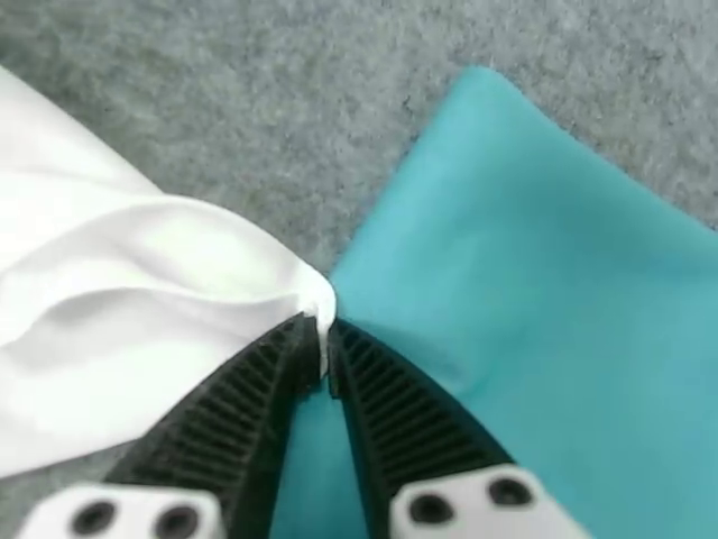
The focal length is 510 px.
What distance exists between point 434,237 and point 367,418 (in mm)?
48

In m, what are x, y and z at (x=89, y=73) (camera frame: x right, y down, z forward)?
(-0.057, -0.041, 0.109)

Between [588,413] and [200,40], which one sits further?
[588,413]

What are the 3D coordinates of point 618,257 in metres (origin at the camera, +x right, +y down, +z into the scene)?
(0.069, -0.002, 0.133)

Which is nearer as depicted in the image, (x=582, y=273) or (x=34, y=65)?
(x=34, y=65)

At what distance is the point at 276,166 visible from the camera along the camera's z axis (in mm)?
121

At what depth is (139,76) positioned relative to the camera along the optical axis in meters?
0.11

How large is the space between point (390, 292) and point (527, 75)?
0.227 ft

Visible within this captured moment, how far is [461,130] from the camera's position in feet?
0.39

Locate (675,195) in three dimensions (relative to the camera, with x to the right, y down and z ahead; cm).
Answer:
(9.5, -2.0, 15.1)

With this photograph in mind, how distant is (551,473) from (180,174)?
4.84 inches

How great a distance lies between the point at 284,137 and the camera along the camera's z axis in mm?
121

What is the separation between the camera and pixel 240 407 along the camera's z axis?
9.5 cm

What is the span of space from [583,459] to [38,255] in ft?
0.47

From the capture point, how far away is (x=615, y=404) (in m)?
0.14

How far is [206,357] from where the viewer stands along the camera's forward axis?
11.6cm

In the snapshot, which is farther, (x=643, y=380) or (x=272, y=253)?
(x=643, y=380)

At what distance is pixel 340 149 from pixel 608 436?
0.11m

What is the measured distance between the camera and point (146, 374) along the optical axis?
11.3cm

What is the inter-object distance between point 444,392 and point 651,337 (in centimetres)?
7.5

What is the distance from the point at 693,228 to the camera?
0.13 m
